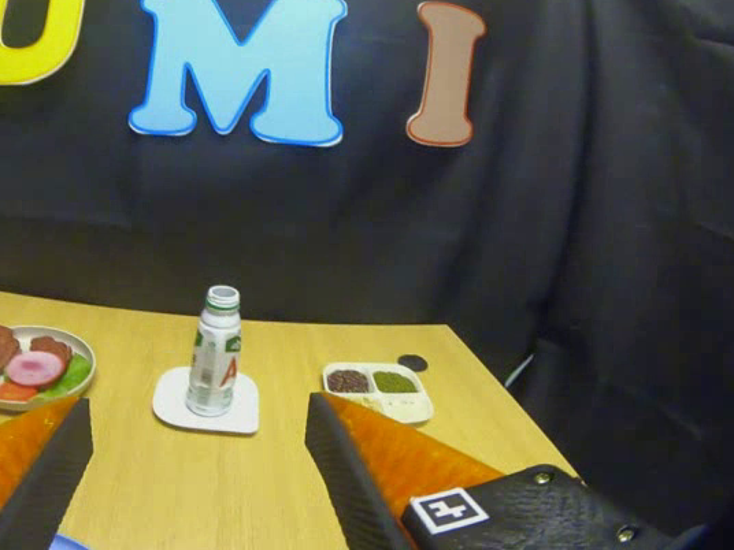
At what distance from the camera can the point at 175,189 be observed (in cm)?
65.6

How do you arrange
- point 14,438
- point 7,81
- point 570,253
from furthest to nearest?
point 570,253, point 7,81, point 14,438

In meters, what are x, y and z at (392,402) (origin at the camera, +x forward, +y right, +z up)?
(0.629, 0.047, -0.209)

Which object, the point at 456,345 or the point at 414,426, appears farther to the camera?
the point at 456,345

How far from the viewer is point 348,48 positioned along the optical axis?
63.9 cm

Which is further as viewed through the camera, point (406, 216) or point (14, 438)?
point (406, 216)

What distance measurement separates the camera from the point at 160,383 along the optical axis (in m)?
0.562

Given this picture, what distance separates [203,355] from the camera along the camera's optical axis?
0.492 m

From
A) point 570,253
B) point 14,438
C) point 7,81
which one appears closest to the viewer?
point 14,438

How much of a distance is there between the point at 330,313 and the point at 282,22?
1.932 ft

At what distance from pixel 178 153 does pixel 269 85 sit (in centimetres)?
19.2

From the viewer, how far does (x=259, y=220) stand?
0.721 meters

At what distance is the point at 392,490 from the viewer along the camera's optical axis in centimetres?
9.6

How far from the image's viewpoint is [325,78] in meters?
0.648

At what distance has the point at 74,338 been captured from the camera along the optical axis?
0.558 meters

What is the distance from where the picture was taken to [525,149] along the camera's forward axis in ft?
2.622

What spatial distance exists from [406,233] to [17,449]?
2.485 ft

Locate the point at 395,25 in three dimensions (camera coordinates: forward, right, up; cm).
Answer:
(64.3, 8.3, 46.1)

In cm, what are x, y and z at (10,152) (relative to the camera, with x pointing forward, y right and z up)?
(53.6, -57.1, 22.8)

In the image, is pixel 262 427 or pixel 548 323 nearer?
pixel 262 427

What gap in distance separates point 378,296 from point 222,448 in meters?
0.456

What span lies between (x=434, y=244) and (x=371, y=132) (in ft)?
0.866

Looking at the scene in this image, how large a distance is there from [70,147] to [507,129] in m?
0.776
